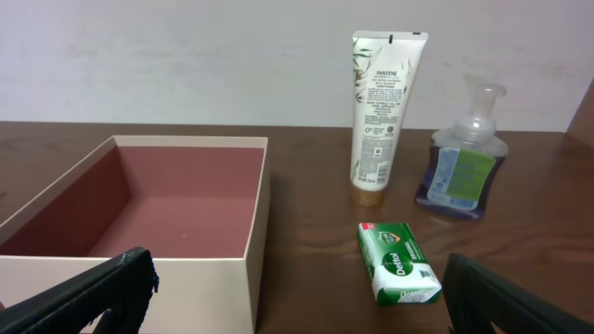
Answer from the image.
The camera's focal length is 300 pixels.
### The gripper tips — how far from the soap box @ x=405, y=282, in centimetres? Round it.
Distance is 21 cm.

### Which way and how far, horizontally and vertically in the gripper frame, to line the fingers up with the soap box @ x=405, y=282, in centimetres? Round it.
Go 10 cm to the right and 13 cm down.

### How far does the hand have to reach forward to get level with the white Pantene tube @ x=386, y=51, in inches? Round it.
It's 10 in.

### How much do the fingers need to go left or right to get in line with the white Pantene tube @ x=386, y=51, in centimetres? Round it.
9 cm to the right, roughly.

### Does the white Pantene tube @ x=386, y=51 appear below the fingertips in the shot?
No.

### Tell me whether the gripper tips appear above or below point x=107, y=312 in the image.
In the image, the gripper tips are above point x=107, y=312.

